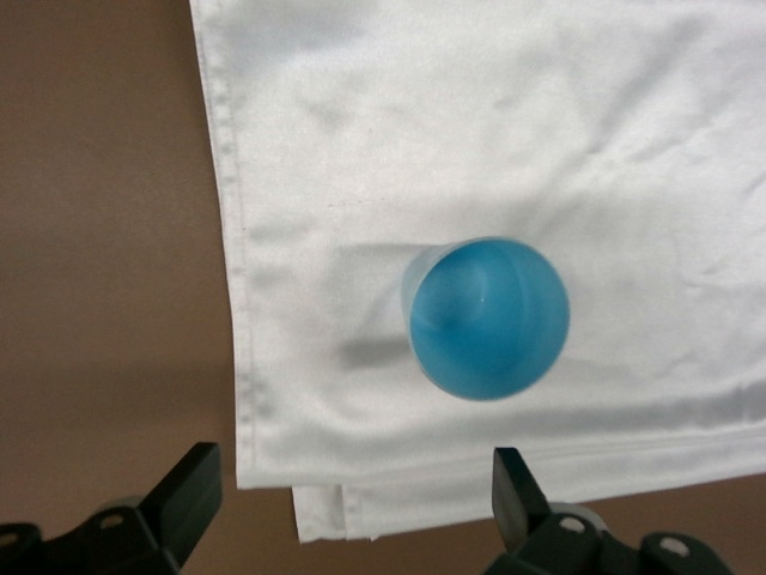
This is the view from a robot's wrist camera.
**Question:** If the jaws kept going straight ahead, would they pass within 0.04 m of the blue cup at (487, 316)? (Y/N)
**Answer:** N

**Question:** Tell me how the hand must move, in its own frame, to be at the cloth at (503, 119). Measure in meters.
**Answer:** right by 0.080, up by 0.156, forward by 0.127

**Question:** How far into the scene is the blue cup at (487, 316), counting from the camera in meters?
**Answer:** 0.284

